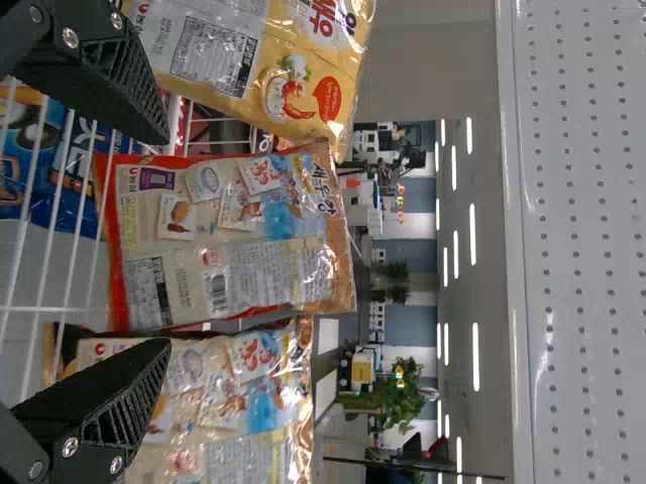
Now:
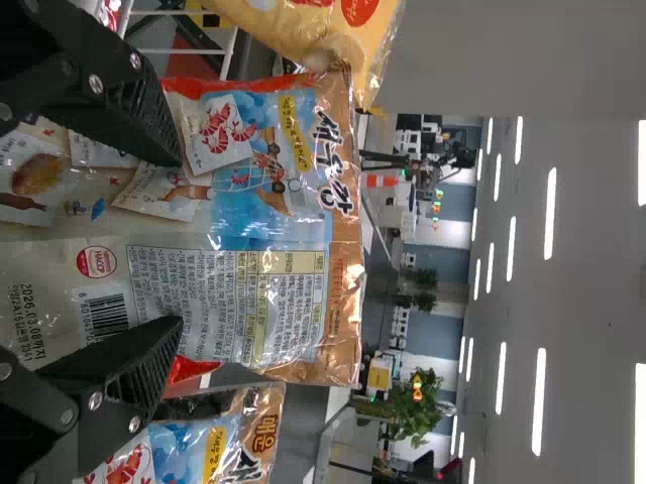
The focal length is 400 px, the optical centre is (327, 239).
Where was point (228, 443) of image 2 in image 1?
[288, 339]
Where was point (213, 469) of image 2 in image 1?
[284, 350]
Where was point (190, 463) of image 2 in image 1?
[274, 346]
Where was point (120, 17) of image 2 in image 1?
[183, 124]
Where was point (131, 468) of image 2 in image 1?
[252, 348]
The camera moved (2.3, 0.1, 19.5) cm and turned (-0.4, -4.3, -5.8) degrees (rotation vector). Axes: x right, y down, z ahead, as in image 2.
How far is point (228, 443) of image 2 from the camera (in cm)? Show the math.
In image 1: (288, 339)
Lens distortion: small
Without the rotation = (288, 339) rotated by (0.4, 4.3, 5.8) degrees = (308, 333)
Parallax in y = 333 − 443 = -110 px
Pixels from centre = 333 − 239 = 94 px
Depth = (focal length × move down − pixels from centre × move ahead) ÷ parallax = (400 × 0.1 − 94 × 19.5) ÷ (-110) = (40 − 1833) ÷ (-110) = -1793 ÷ (-110) = 16.3 cm
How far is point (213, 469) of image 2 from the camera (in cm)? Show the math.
In image 1: (284, 350)
Lens distortion: small
Without the rotation = (284, 350) rotated by (0.4, 4.3, 5.8) degrees = (303, 343)
Parallax in y = 343 − 469 = -126 px
Pixels from centre = 343 − 239 = 104 px
Depth = (focal length × move down − pixels from centre × move ahead) ÷ parallax = (400 × 0.1 − 104 × 19.5) ÷ (-126) = (40 − 2028) ÷ (-126) = -1988 ÷ (-126) = 15.8 cm
